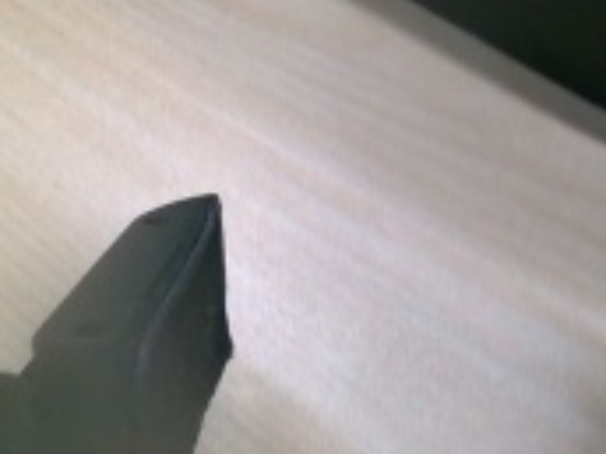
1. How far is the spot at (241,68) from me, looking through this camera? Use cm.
16.2 cm
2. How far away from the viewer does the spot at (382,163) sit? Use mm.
147 mm
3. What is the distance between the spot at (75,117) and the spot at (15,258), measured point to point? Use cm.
3.2 cm
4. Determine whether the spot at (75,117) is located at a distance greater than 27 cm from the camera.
No
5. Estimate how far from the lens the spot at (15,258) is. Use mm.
149 mm
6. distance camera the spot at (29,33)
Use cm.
17.5 cm
